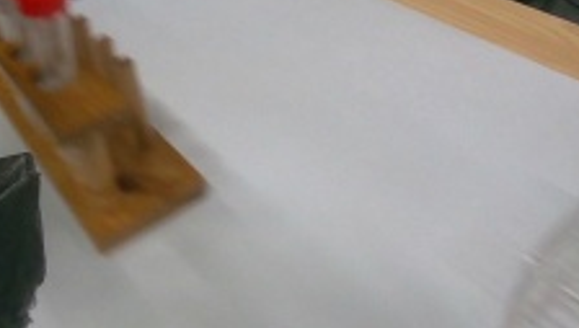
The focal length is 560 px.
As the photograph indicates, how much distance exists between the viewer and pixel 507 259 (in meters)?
0.28

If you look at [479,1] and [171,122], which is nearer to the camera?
[171,122]

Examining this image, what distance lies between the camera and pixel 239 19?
454 millimetres

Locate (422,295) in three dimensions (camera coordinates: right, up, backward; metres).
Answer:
(0.062, -0.062, -0.270)

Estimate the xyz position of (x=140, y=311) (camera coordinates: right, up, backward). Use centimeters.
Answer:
(-7.2, -7.1, -26.8)

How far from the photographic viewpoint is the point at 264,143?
0.35m

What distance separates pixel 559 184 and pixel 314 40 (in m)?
0.20

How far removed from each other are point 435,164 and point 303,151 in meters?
0.08

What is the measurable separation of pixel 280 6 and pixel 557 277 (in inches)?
11.73

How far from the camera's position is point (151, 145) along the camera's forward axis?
32.6 cm

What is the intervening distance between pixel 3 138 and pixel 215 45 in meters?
0.17

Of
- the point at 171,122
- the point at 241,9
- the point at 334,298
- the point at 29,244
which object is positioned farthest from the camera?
the point at 241,9

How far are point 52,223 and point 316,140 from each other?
0.16 m

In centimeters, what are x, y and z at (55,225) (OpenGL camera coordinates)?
(-13.1, -3.5, -30.7)

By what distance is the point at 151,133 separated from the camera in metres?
0.33

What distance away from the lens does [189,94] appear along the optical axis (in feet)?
1.27

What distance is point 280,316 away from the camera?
26.5 cm

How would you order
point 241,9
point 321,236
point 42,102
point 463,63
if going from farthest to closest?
point 241,9 → point 463,63 → point 321,236 → point 42,102

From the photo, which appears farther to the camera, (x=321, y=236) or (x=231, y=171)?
(x=231, y=171)

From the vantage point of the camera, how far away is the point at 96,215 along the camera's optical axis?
11.47 inches

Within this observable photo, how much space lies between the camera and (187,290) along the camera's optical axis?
276 mm

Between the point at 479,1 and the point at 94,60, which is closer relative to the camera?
the point at 94,60

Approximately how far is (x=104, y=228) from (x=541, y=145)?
0.823ft
